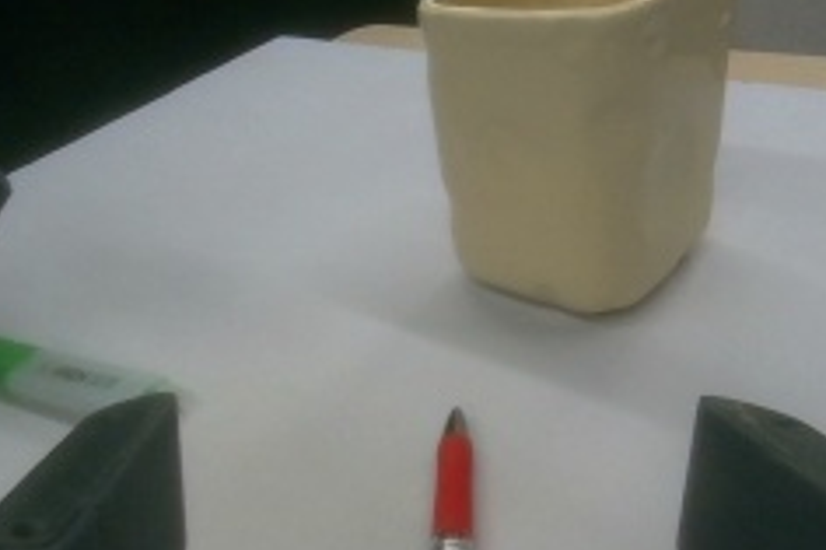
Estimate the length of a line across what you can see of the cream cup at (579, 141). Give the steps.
Actual span ≈ 10.0 cm
Endpoints: (439, 141), (719, 141)
Apparent span = 719 - 439 = 280 px
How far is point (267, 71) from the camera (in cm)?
58.2
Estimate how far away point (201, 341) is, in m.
0.330
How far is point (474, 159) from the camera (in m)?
0.270
